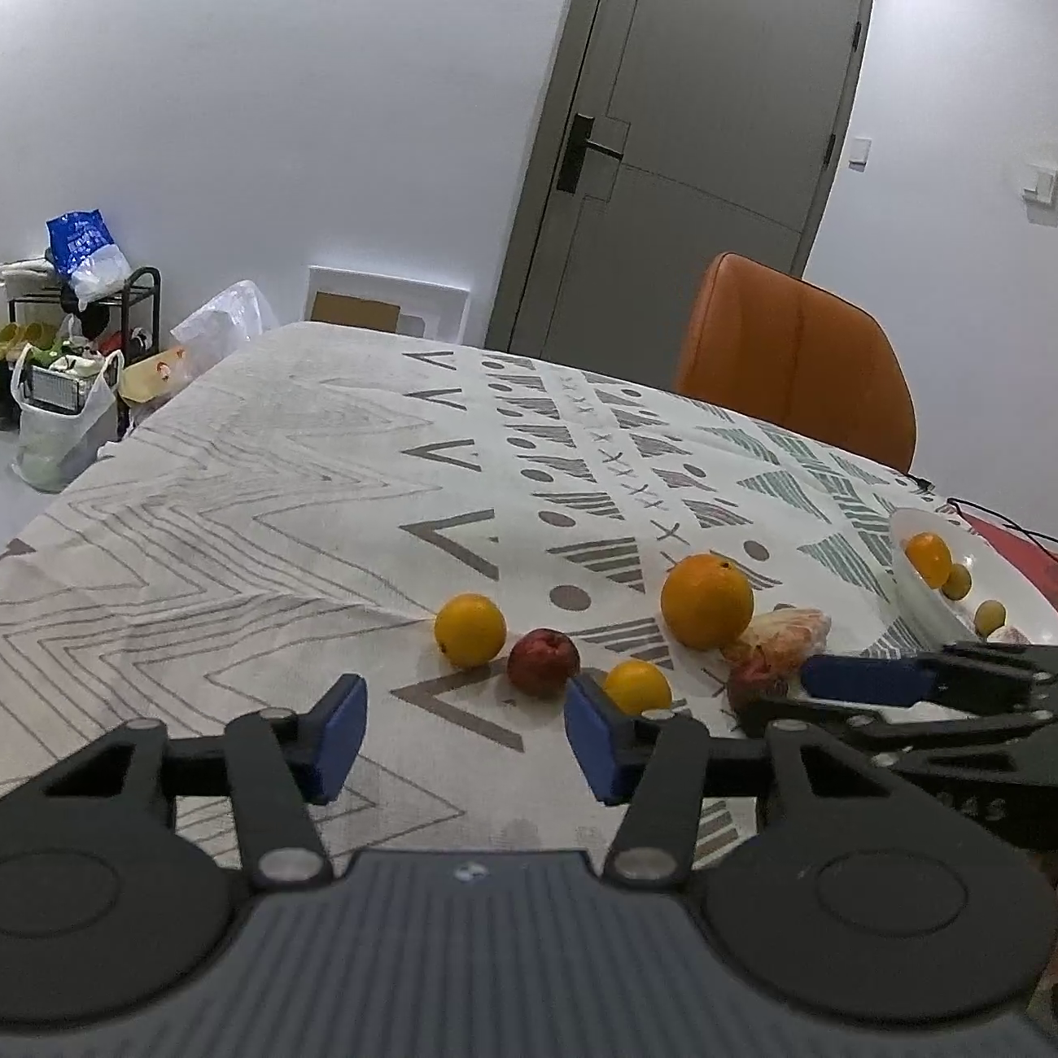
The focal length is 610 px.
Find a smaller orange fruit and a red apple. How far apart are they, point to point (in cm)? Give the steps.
Smaller orange fruit: pixel (467, 626), depth ≈ 20.3 cm
Red apple: pixel (544, 659), depth ≈ 20.0 cm
Difference across the image ≈ 2.8 cm
Depth difference = 20.3 − 20.0 = 0.3 cm
Distance = √(difference across the image² + depth difference²) = √(2.8² + 0.3²) = 2.8 cm
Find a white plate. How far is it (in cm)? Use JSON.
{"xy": [942, 622], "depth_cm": 25.8}
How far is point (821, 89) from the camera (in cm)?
118.4
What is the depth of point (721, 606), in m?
0.232
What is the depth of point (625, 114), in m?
1.294
